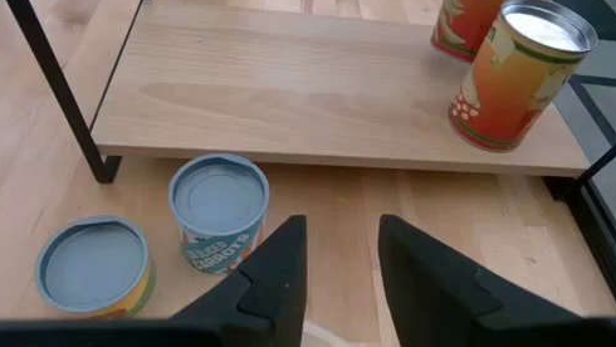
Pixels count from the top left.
Q1. distance from camera to the spot at pixel (110,154)? Tell me briefly.
A1. 11.7 inches from the camera.

Q2. distance from camera to the spot at pixel (321,116)? Tell me briefly.
A2. 13.2 inches from the camera.

Q3. distance from camera to the spot at pixel (74,62)? Tell me briefly.
A3. 15.9 inches from the camera.

Q4. distance from camera to the spot at pixel (96,273)? Tell me briefly.
A4. 9.8 inches from the camera.

Q5. distance from camera to the spot at pixel (495,52)? Tell me briefly.
A5. 11.4 inches from the camera.

Q6. distance from camera to the spot at pixel (219,126)? Tell me briefly.
A6. 12.4 inches from the camera.

